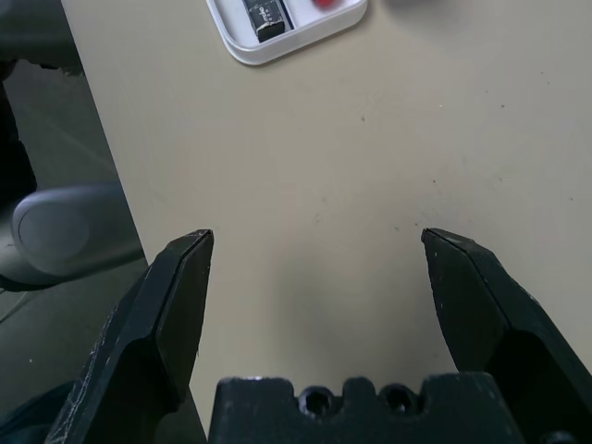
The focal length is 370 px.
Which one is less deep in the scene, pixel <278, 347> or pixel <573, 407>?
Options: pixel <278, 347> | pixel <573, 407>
pixel <573, 407>

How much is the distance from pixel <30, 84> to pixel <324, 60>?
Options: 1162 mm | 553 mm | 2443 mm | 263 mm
1162 mm

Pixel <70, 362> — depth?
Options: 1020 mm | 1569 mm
1020 mm

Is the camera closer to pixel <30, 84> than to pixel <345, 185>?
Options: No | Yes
No

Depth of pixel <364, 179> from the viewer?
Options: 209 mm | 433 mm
209 mm

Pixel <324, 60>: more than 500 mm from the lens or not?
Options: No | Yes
No

